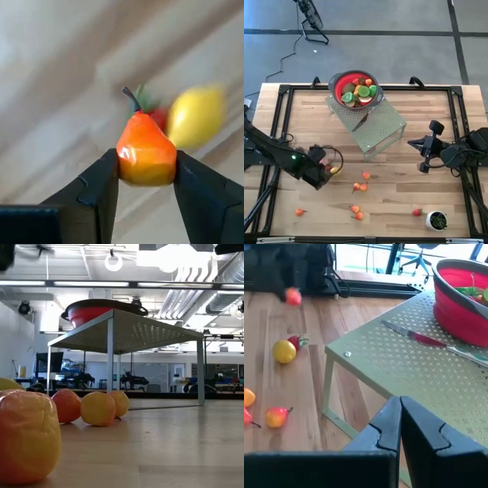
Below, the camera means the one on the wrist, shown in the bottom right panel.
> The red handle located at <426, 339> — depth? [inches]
13.0 in, roughly.
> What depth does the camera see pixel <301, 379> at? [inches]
Looks like 16.9 in.
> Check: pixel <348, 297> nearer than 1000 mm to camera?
Yes.
